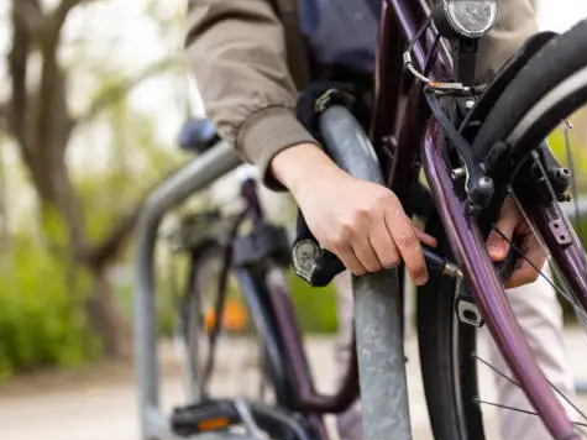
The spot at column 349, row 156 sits 1.8m from the camera.
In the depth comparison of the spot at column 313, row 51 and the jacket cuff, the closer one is the jacket cuff.
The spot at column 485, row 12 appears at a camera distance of 1.6m.
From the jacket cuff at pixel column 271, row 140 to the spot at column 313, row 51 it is 0.4m.
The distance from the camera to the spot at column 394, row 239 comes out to 1.7m.
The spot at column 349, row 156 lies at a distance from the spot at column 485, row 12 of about 0.3m.
